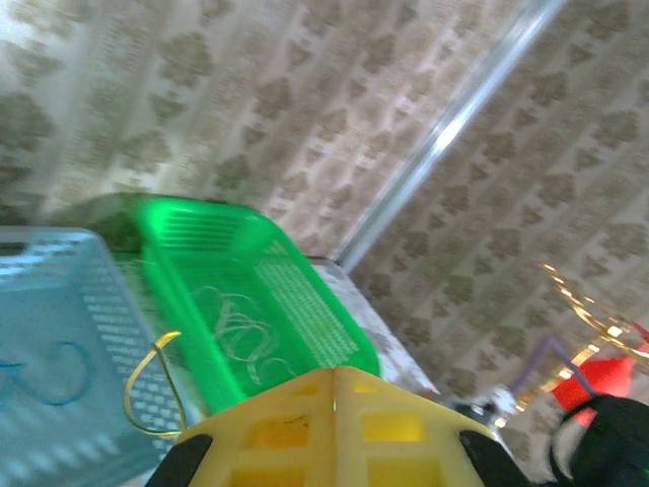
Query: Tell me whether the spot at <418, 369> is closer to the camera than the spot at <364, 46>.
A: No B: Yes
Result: A
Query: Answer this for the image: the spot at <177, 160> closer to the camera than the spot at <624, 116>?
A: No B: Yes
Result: B
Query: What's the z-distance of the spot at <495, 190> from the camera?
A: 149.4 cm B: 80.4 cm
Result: B
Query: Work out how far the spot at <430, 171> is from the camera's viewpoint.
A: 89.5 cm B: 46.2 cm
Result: A
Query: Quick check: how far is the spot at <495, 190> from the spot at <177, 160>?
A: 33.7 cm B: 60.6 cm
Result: B
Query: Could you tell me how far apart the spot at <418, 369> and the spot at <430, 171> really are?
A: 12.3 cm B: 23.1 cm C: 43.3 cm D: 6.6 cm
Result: C
